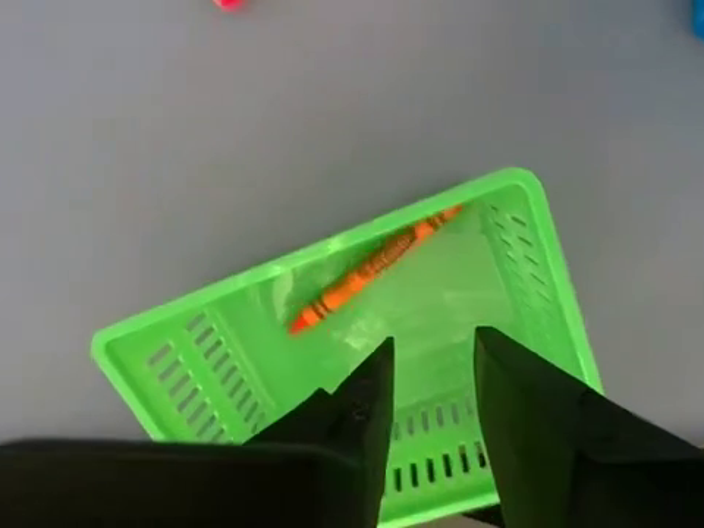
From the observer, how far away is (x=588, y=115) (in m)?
0.174

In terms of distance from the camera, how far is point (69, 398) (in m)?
0.246

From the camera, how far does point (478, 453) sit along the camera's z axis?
0.614ft

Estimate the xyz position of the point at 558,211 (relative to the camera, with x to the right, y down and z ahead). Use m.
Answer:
(0.084, -0.021, 0.188)

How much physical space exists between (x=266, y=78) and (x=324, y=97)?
2.3 centimetres

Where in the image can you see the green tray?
(521, 264)

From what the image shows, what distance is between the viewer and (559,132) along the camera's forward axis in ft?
0.583

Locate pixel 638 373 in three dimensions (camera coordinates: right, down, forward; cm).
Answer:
(13.3, 5.1, 21.1)

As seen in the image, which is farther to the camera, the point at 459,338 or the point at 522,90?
the point at 459,338

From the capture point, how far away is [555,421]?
0.209 feet

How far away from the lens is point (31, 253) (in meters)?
0.218

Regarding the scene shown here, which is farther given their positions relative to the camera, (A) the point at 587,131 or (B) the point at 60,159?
(B) the point at 60,159

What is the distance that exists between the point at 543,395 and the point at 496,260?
128 mm

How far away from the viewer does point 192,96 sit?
186 mm

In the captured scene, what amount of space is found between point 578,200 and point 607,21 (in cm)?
6.5

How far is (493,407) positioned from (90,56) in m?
0.191

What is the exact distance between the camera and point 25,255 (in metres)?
0.219

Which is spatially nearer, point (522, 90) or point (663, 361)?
point (522, 90)
